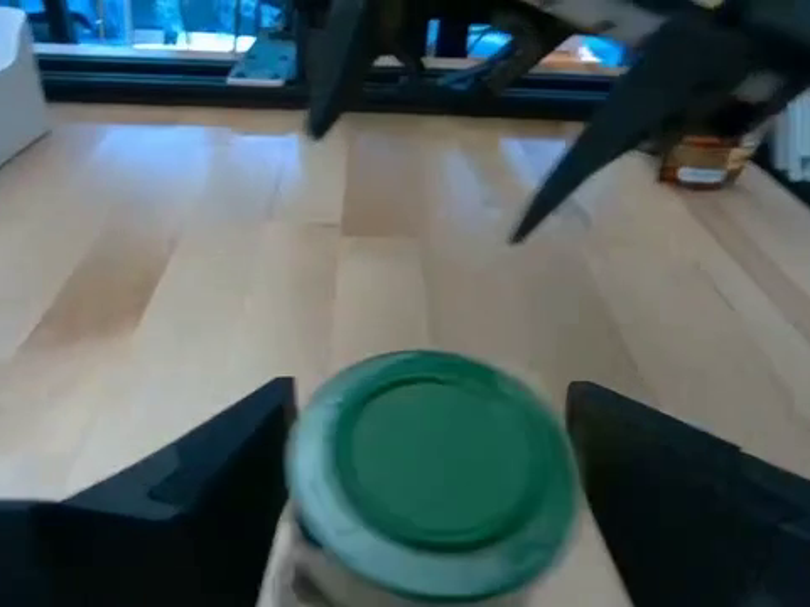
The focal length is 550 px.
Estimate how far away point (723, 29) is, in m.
0.151
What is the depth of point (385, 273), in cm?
29.8
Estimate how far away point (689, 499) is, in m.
0.069
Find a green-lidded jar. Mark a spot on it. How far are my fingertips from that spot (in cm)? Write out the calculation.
Where the fingertips would meet: pixel (418, 404), depth ≈ 11.0 cm
Green-lidded jar: pixel (432, 472), depth ≈ 7.9 cm
Forward = object depth − fingertip depth = 7.9 − 11.0 = -3.1 cm
Right of the fingertips ≈ -0.1 cm
Down from the fingertips ≈ 0.5 cm
Distance = √(forward² + right² + down²) = √((-3.1)² + (-0.1)² + 0.5²) = 3.1 cm
